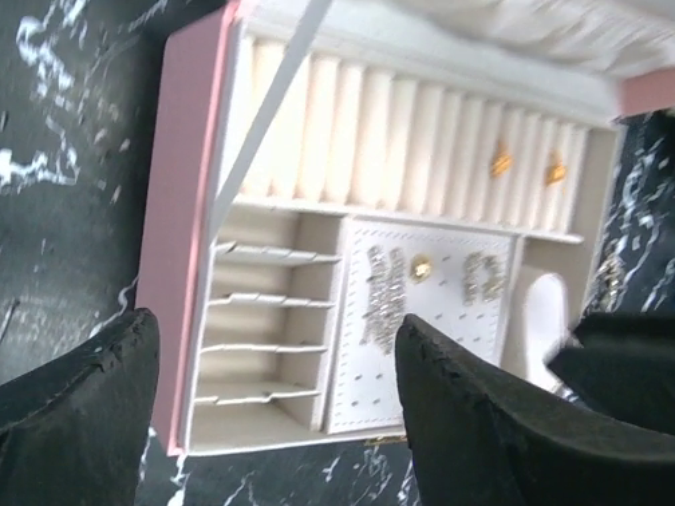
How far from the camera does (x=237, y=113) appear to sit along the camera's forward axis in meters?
0.219

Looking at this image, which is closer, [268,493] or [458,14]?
[458,14]

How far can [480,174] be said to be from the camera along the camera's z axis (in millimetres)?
295

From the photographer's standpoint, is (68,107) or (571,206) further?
(571,206)

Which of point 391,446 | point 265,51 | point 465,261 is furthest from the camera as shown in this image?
point 391,446

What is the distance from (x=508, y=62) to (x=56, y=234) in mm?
223

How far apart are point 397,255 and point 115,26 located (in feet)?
0.539

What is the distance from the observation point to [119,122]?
26.3 centimetres

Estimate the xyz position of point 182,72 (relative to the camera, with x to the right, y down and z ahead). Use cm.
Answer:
(-6.5, -7.5, 23.6)

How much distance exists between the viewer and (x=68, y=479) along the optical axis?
8.4 cm

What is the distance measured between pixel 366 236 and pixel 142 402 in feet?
0.477

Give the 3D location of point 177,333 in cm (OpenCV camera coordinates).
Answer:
(-6.2, 3.1, 22.0)

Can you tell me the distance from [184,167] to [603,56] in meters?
0.198

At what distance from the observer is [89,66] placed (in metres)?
0.251

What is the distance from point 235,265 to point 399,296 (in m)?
0.079

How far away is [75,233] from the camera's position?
0.857ft

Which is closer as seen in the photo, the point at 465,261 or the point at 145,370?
the point at 145,370

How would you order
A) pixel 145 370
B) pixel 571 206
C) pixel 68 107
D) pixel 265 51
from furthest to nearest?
pixel 571 206 → pixel 68 107 → pixel 265 51 → pixel 145 370

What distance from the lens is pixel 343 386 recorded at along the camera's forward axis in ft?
0.846

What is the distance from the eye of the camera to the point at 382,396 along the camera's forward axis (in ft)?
0.891

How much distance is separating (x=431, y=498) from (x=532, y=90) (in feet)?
0.745

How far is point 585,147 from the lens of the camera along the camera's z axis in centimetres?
33.1

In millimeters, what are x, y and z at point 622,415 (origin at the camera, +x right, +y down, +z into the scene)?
(95, 55, 203)
